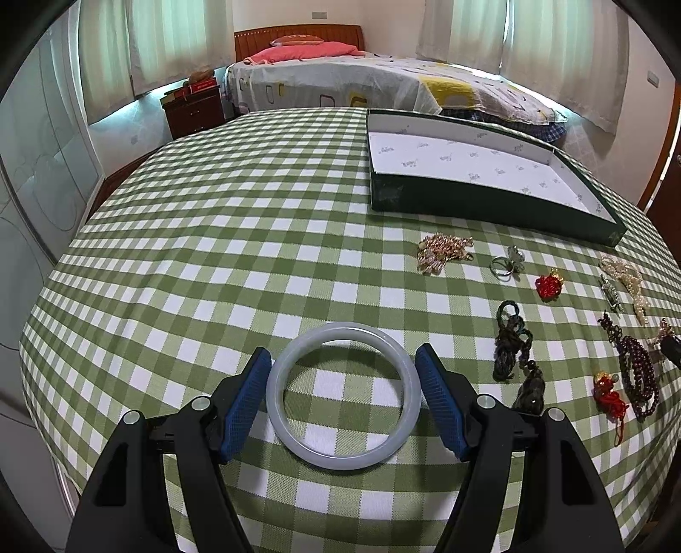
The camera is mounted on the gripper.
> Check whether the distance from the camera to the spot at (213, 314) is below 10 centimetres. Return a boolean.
false
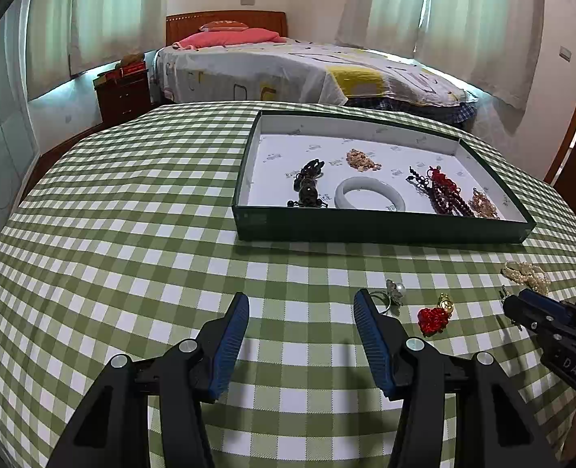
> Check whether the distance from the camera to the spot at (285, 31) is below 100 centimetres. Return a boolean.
false
